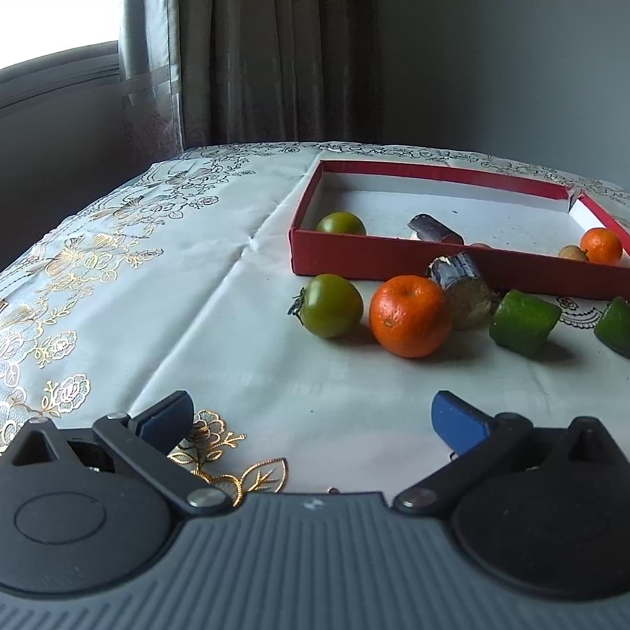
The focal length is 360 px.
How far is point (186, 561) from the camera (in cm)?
4.3
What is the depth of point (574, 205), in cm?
34.5
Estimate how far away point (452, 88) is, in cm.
102.3
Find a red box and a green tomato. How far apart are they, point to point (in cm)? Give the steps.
Red box: pixel (519, 271), depth ≈ 22.0 cm
Green tomato: pixel (340, 224), depth ≈ 24.7 cm
Offset across the image ≈ 12.7 cm
Depth offset = 24.7 - 22.0 = 2.7 cm
Total distance = √(offset across the image² + depth offset²) = √(12.7² + 2.7²) = 13.0 cm
